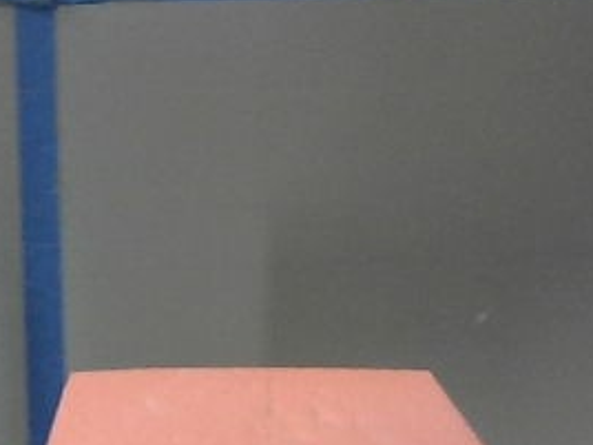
Seen from the camera, the spot at pixel (388, 339) lies at a depth of 0.258 m.
The distance between the lens and the spot at pixel (505, 180) is 0.259 m.
Judging by eye, the spot at pixel (246, 65) is 0.254 m from the camera.
Seen from the camera, the spot at pixel (359, 191) lies at a depth of 0.257 m.
The distance between the camera and the spot at pixel (403, 52) comes out to 0.257 m.
The camera is separated from the spot at pixel (487, 125) by 0.259 m.
The z-distance from the camera to the spot at pixel (541, 390) is 0.261 m.
